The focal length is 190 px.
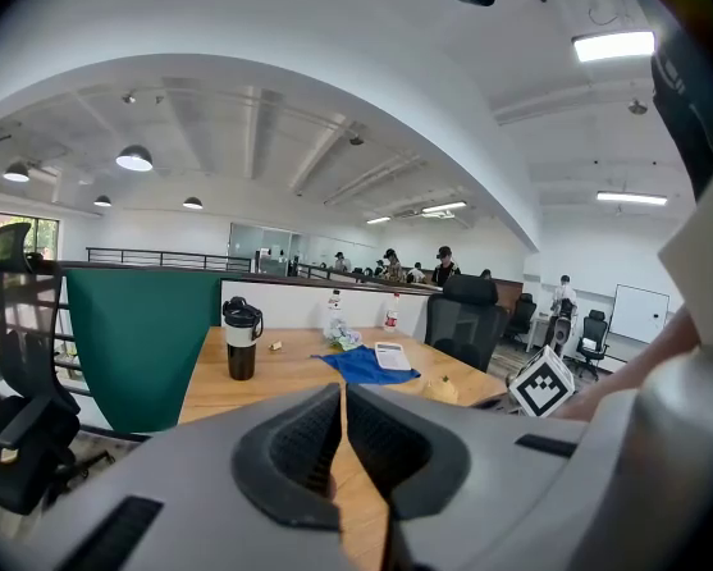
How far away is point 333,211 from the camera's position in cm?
582.8

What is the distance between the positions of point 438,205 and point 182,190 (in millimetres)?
6812

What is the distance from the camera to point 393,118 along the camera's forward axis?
1.098 metres

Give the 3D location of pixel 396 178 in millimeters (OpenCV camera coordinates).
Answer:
(975, -2540, 4238)

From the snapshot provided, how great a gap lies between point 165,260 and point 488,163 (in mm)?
7118

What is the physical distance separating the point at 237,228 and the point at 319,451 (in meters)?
6.257

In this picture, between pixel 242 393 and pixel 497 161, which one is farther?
pixel 497 161

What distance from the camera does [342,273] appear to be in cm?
379.2

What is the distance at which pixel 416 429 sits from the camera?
5.9 centimetres

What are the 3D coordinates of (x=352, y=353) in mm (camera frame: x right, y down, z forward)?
(-12, 259, 700)

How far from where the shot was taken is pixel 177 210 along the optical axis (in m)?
3.898

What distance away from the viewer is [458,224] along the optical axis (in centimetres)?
492.4

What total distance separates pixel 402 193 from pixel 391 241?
1.464m

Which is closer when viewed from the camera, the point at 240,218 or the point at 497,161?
the point at 497,161

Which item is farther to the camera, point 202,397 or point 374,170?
point 374,170

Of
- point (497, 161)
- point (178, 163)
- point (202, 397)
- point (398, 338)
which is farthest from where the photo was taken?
point (178, 163)

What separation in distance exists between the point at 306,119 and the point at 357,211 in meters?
3.479

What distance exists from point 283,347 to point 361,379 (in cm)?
32.4

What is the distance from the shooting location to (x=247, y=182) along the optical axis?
4.750 meters

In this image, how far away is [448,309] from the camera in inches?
49.67

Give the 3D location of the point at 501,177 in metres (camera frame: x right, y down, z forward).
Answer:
(1.882, -1.384, 2.005)

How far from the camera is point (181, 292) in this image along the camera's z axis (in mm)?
605

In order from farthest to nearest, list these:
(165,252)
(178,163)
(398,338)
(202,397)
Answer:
(165,252) > (178,163) > (398,338) > (202,397)
